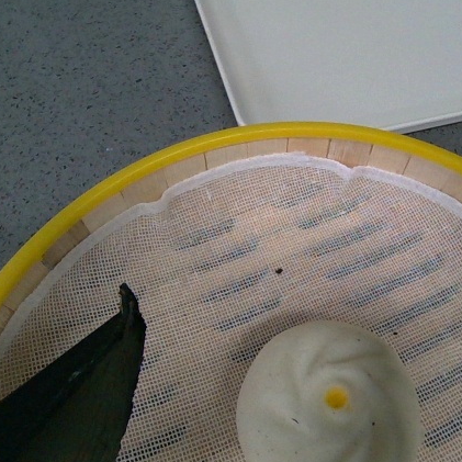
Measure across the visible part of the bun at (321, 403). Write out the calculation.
Real size ~ 5.5 cm
Opposite edges: (237, 403), (417, 403)
Size in pixels = 417 - 237 = 180 px
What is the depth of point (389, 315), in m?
0.17
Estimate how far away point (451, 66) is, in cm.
29.2
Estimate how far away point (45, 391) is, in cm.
7.0
